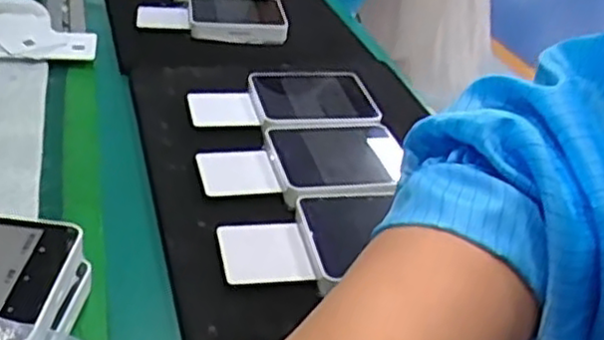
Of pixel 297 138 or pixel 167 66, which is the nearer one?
pixel 297 138

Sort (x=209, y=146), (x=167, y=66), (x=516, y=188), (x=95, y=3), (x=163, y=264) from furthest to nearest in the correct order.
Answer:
(x=95, y=3) → (x=167, y=66) → (x=209, y=146) → (x=163, y=264) → (x=516, y=188)

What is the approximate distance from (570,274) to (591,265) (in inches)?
0.40

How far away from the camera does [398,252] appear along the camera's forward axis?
0.25 metres

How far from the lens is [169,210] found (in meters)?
0.48

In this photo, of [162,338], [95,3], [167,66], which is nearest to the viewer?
[162,338]

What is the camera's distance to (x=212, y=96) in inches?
23.38

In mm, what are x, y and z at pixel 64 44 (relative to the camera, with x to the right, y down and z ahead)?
(-209, -111, 632)

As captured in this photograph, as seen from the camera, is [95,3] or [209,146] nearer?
[209,146]

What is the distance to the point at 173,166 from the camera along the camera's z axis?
1.717 ft

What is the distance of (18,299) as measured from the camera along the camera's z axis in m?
0.31

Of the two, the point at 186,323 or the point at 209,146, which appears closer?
the point at 186,323

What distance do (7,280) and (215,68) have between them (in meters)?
0.37

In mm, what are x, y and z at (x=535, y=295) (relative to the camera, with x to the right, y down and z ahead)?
(83, 45, 261)

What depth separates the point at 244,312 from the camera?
15.94 inches

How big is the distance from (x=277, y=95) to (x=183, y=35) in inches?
6.89

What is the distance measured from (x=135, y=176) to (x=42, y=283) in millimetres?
194

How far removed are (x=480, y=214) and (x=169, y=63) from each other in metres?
0.46

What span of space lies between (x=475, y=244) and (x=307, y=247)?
8.04 inches

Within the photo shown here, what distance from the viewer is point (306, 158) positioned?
0.52m

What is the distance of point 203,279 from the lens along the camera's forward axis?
16.61 inches

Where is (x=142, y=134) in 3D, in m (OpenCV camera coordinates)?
(-0.127, -0.029, 0.572)

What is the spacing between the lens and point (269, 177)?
1.676 ft
